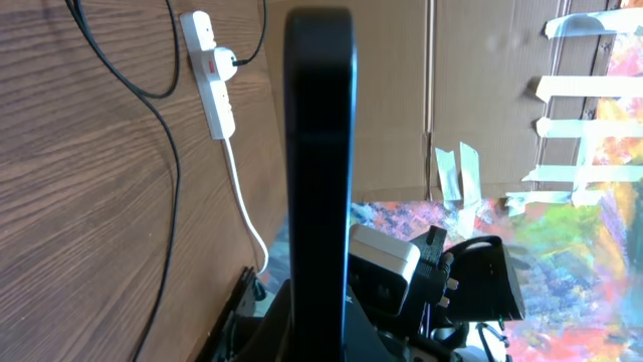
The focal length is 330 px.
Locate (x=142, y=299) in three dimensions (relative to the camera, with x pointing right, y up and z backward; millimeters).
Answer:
(-220, -143, -396)

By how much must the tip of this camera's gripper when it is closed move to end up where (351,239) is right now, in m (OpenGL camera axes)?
(0.017, 0.002, -0.086)

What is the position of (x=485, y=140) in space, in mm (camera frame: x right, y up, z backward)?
(460, 117, -916)

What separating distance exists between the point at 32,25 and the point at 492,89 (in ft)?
3.002

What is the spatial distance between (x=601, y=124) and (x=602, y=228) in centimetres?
34.1

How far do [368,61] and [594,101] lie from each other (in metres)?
0.597

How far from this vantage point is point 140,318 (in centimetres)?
39.0

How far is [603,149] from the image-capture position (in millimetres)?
889

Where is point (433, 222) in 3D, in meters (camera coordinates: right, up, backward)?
(0.358, -0.132, -1.052)

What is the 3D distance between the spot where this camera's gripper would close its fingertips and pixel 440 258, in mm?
121

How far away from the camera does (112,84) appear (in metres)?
0.364

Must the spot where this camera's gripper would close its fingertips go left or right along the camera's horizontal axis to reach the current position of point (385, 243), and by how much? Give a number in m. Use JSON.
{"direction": "right", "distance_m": 0.035}

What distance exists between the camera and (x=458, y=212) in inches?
40.29

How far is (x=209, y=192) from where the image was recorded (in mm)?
567

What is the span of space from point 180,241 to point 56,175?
206mm

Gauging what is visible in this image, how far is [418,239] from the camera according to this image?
19.5 centimetres

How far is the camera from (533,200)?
975 millimetres

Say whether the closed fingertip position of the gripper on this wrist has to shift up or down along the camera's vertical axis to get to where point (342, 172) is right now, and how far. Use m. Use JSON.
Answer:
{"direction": "up", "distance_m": 0.035}

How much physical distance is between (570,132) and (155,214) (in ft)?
3.341

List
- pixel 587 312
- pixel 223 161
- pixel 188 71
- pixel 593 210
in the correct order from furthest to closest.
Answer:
pixel 587 312, pixel 593 210, pixel 223 161, pixel 188 71

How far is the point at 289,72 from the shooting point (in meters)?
0.047

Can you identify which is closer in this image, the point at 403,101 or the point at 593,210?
the point at 403,101

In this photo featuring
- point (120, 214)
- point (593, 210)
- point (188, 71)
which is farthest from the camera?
point (593, 210)

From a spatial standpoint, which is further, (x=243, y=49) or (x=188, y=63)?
(x=243, y=49)

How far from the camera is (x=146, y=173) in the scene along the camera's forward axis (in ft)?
1.357

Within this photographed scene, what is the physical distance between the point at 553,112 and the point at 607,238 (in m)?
0.470

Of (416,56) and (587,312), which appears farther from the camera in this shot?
(587,312)
